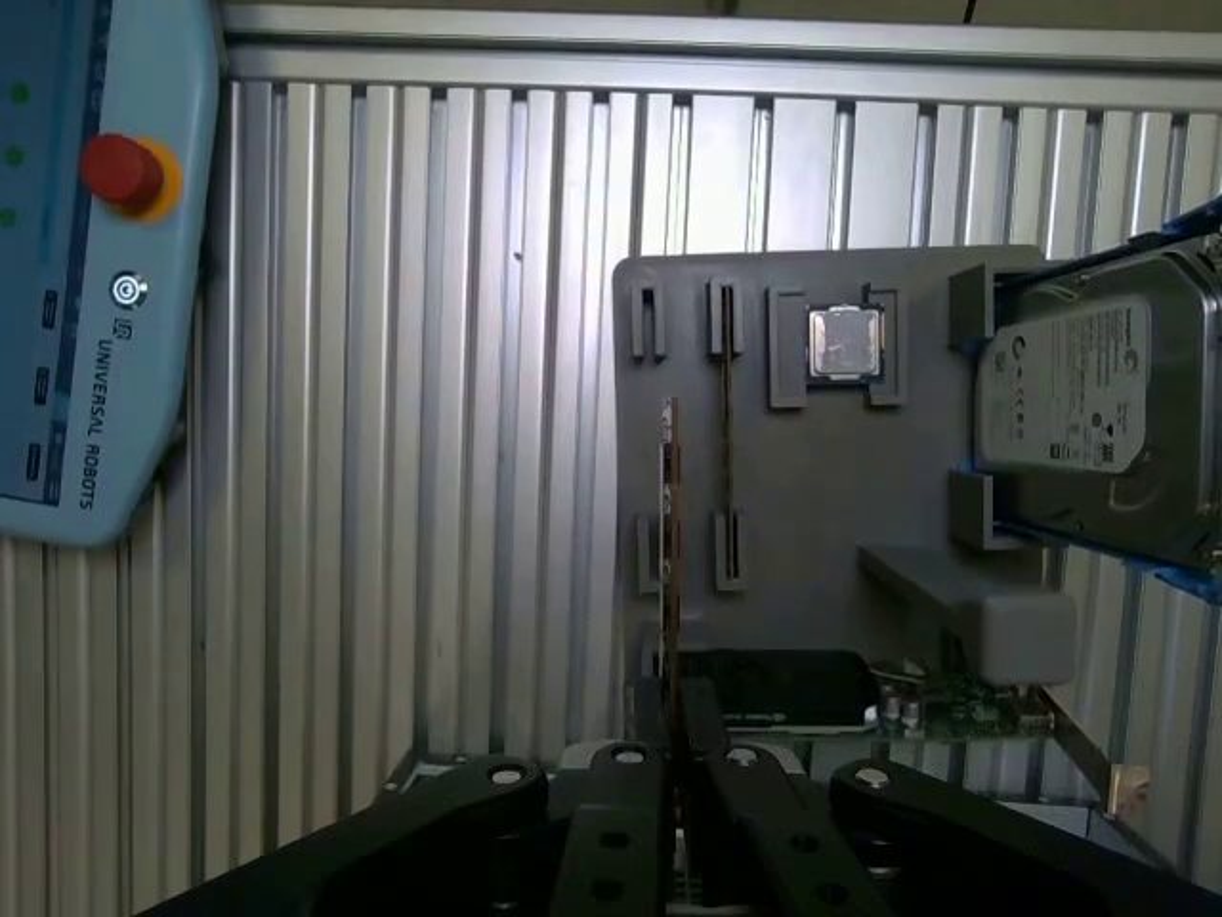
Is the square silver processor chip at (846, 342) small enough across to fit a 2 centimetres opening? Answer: no
